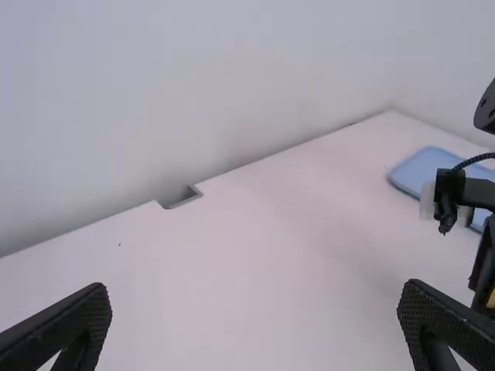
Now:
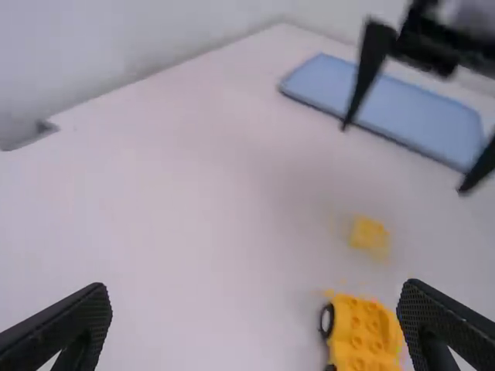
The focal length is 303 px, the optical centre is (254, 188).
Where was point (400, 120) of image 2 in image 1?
out of view
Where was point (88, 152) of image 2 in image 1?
[223, 219]
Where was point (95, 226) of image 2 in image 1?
[226, 288]
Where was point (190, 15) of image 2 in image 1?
[313, 105]
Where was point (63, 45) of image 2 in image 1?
[218, 130]
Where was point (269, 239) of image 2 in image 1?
[375, 336]
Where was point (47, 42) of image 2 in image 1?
[209, 128]
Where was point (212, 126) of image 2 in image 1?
[325, 209]
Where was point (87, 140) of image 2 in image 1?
[222, 208]
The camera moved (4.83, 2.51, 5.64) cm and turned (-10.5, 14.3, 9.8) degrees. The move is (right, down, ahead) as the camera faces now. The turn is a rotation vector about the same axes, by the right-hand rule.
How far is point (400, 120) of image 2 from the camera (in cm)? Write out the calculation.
Match in image 1: out of view, so can't triangulate
Estimated depth ≈ 55.3 cm
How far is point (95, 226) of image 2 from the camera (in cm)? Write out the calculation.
Match in image 1: (226, 288)
Lens distortion: small
Corrected for the turn = (226, 288) rotated by (10.5, -14.3, -9.8) degrees = (163, 242)
Parallax in x = 163 - 95 = 68 px
Pixels from centre = 163 - 254 = -91 px
Depth = (focal length × move right - pixels from centre × move ahead) / parallax = (303 × 4.83 - (-91) × 5.64) / 68 = (1463.49 - (-513.24)) / 68 = 1976.73 / 68 = 29.1 cm
